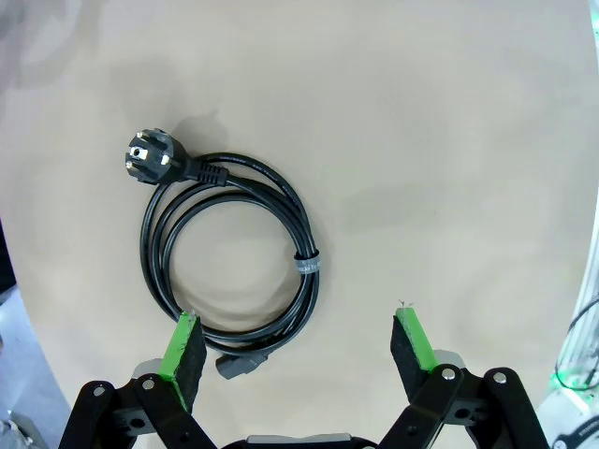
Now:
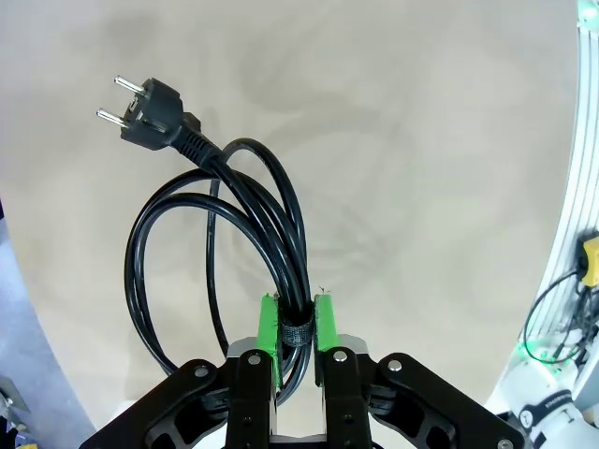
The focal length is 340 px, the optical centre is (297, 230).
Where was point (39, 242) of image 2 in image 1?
[51, 301]
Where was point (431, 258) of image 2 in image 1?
[465, 306]
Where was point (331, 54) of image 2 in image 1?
[350, 98]
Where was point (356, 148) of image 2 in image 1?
[382, 198]
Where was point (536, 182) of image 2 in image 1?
[568, 216]
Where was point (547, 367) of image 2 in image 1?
[580, 394]
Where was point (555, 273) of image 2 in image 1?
[584, 300]
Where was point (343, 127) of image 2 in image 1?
[367, 177]
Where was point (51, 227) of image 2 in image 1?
[62, 287]
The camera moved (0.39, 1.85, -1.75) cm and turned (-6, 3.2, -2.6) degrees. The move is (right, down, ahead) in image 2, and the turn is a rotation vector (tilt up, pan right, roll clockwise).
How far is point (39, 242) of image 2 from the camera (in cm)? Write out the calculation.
Match in image 1: (51, 301)
Lens distortion: too large to triangulate
Depth by eye ≈ 28.0 cm
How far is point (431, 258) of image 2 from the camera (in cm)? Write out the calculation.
Match in image 1: (465, 306)
Lens distortion: too large to triangulate
Depth by eye ≈ 30.3 cm
